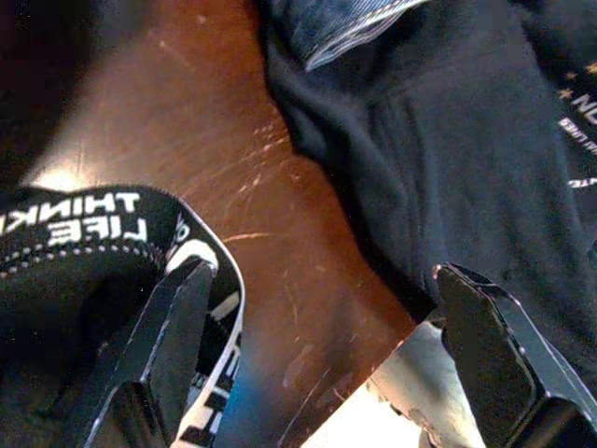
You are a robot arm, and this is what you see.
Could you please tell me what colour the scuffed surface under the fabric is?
The scuffed surface is reddish brown.
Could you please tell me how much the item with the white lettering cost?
Sorry, the photo can't show its price.
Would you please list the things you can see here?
I can see a scuffed tabletop, dark fabric with white printing, a plain dark cloth, a bit of denim, something pale near the bottom edge, and the gripper's fingers.
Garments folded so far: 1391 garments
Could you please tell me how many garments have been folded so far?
So far, 1391 garments have been folded.
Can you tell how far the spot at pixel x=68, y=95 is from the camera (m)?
The camera's distance to the spot at pixel x=68, y=95 comes out to 0.142 metres.
